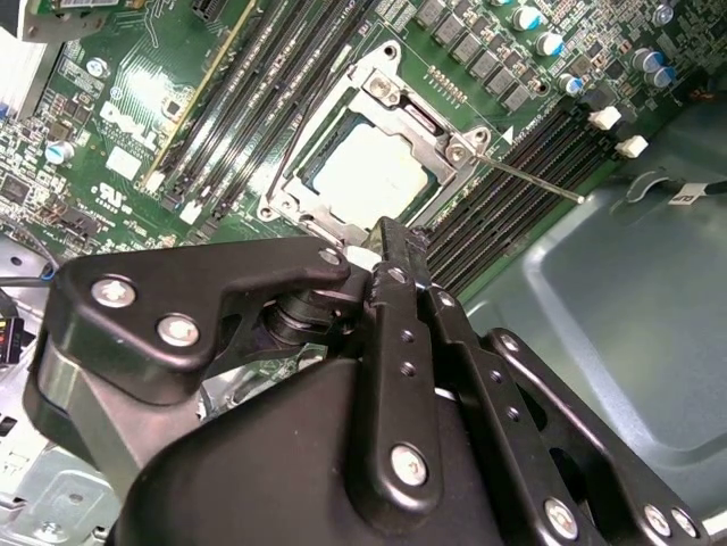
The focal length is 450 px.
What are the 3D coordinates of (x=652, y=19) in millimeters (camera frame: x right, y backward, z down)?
(120, -183, -103)

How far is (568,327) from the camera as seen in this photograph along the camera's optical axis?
0.632ft

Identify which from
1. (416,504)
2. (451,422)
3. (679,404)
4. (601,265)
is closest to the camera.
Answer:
(416,504)

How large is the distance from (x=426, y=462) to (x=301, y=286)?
52 mm

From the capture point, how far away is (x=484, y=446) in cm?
7.9

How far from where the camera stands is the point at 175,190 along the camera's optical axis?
0.203m

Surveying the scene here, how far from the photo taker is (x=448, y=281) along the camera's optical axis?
24.6 cm

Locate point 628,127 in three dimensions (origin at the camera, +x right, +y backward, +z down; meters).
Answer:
(0.114, -0.190, -0.061)

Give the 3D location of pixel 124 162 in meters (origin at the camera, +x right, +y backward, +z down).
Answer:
(-0.112, -0.211, -0.051)

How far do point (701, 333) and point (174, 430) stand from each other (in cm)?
16.3

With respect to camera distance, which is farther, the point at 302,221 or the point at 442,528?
the point at 302,221

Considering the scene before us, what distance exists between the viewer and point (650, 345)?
0.160 meters

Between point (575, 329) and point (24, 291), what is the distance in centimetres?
30.0

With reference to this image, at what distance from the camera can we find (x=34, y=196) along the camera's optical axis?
0.218 m

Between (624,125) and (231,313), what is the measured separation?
18.4 cm

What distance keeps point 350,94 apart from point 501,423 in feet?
0.517

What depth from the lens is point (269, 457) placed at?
62 mm

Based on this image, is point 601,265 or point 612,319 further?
point 601,265

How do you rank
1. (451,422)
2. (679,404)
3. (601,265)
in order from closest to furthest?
(451,422) → (679,404) → (601,265)

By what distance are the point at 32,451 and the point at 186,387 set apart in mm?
225

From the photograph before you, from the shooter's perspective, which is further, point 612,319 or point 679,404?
point 612,319

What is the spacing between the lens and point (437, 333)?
0.361 ft

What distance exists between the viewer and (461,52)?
182 mm
